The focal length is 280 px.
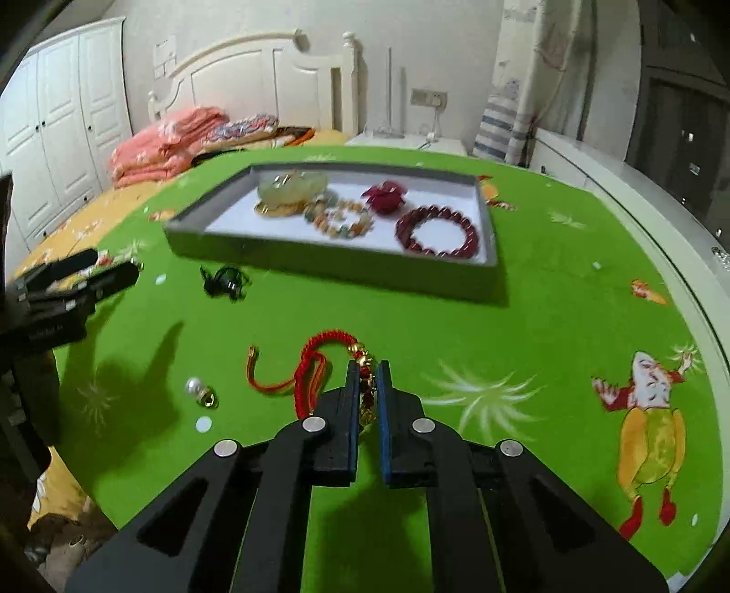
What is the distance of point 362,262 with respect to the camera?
183mm

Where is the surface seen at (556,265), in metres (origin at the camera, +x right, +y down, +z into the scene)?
(0.171, -0.032, 0.212)

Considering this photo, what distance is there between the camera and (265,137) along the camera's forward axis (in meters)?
0.996

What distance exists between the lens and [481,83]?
94.6cm

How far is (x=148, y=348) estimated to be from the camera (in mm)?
157

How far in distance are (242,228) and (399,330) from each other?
191mm

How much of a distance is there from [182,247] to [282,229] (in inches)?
3.95

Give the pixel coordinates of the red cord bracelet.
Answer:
(319, 365)

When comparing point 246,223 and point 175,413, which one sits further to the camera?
point 246,223

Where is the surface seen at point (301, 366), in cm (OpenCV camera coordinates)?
(-3.6, 3.6, 14.8)

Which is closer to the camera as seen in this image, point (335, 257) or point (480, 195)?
point (335, 257)

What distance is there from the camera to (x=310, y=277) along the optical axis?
0.204 metres

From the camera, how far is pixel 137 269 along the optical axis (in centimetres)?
14.5

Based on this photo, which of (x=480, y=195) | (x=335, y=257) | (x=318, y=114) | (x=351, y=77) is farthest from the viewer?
(x=318, y=114)

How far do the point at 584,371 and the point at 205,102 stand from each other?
200.1 centimetres

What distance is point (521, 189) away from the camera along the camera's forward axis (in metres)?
0.336

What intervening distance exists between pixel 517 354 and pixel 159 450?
0.713 feet

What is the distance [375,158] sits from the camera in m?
0.409
